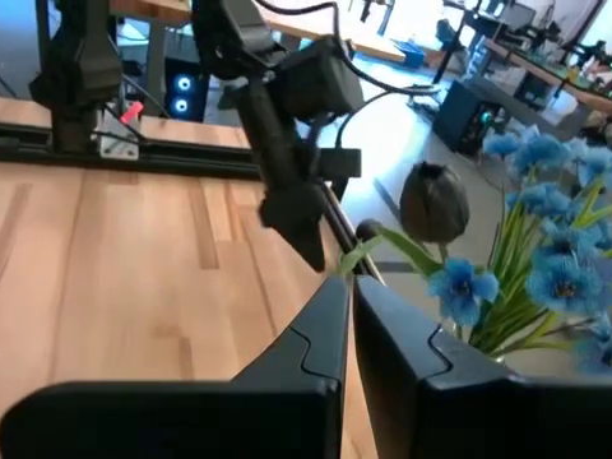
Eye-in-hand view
A straight line from the surface at (x=226, y=304) to the surface at (x=448, y=119) would be 332.1 cm long.
A straight line from the surface at (x=175, y=98) to the surface at (x=40, y=361) would be 191.7 cm long.
A straight line from the surface at (x=582, y=265) to the surface at (x=580, y=32) would be 395.7 cm long.
The distance from the camera to the surface at (x=40, y=361) is 36.7 cm.
The scene depth at the surface at (x=582, y=265) is 20.2 cm.
The camera is separated from the surface at (x=448, y=119) by 337.6 cm.
In the depth comparison of the surface at (x=580, y=32) and the surface at (x=165, y=291), the closer one is the surface at (x=165, y=291).
The surface at (x=226, y=304) has a depth from the camera of 47.3 cm.
